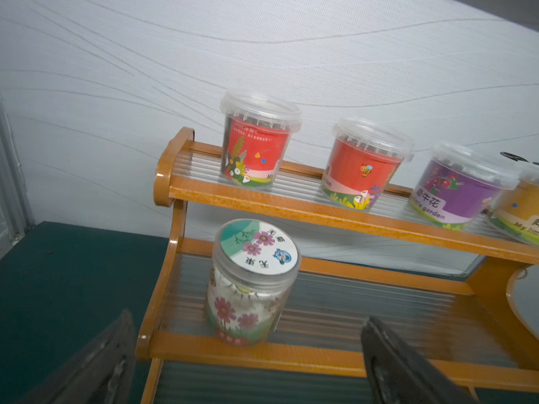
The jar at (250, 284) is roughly 0.073 m across.
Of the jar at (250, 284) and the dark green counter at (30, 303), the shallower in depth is the jar.
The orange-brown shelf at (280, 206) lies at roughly 0.183 m from the camera.
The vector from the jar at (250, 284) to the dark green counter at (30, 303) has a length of 0.389 m.
